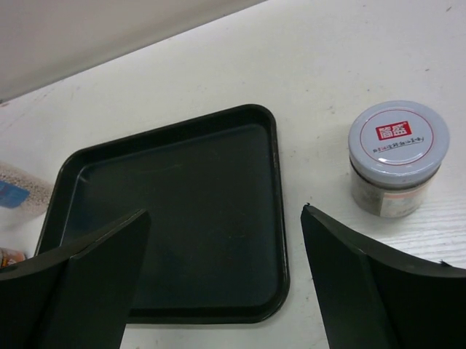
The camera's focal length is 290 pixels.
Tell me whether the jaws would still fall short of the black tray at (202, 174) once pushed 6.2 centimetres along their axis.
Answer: yes
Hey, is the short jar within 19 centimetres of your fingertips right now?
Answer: yes
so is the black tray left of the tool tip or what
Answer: yes
